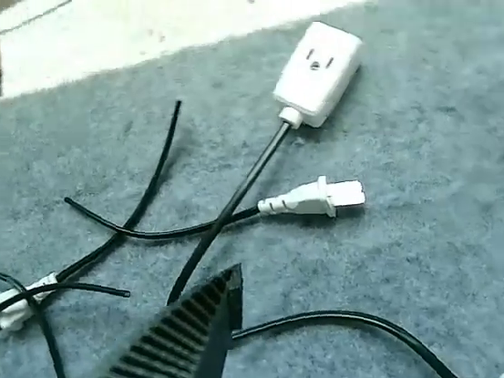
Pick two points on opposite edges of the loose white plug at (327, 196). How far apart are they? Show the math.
Physical span ≈ 4.4 cm
Edge pixels: (278, 195), (365, 197)
Span in the image = √((365 − 278)² + (197 − 195)²) = 87 px
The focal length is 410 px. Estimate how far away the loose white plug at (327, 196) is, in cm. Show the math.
Depth = focal length × physical span / span in the image = 410 × 4.4 / 87 = 20.7 cm
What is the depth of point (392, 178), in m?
0.216
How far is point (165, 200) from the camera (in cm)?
24.1
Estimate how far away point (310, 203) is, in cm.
20.6
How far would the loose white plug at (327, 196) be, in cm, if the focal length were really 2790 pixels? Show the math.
Depth = focal length × physical span / span in the image = 2790 × 4.4 / 87 = 141.1 cm
